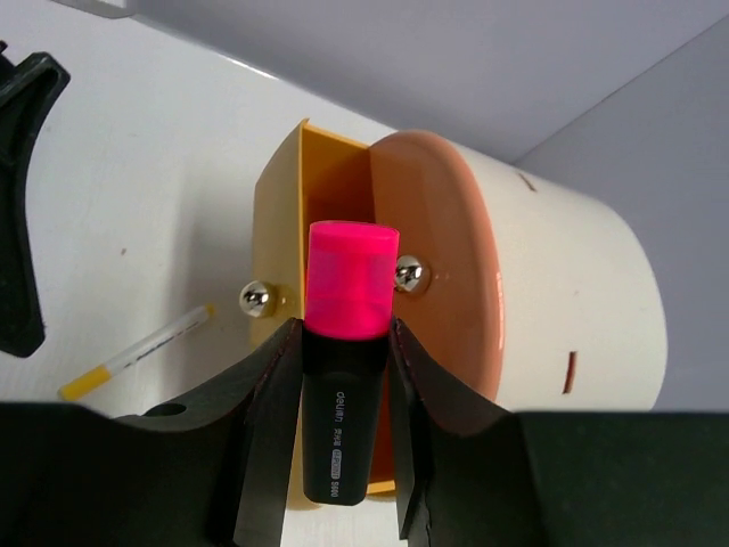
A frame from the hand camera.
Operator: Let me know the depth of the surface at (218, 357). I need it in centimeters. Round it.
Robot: approximately 38 centimeters
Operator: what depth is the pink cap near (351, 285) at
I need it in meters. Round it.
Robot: approximately 0.13 meters
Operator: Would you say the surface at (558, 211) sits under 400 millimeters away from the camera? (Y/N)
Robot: Y
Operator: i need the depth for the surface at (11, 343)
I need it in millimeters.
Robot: approximately 185 millimeters
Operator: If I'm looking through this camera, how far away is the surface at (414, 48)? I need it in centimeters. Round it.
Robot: approximately 53 centimeters
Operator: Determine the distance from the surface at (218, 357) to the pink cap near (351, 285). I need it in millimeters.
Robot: approximately 285 millimeters
